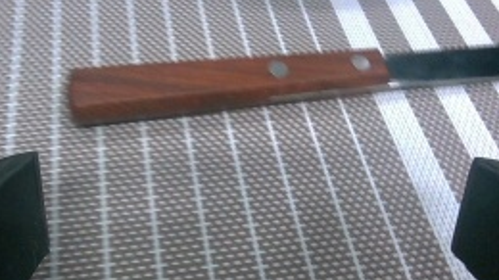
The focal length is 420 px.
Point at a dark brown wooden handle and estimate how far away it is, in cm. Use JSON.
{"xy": [119, 93], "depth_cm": 11.9}
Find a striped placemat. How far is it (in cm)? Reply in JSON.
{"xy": [248, 217], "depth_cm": 11.5}
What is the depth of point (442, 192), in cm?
12.3
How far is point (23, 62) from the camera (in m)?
0.14
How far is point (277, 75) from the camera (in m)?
0.13
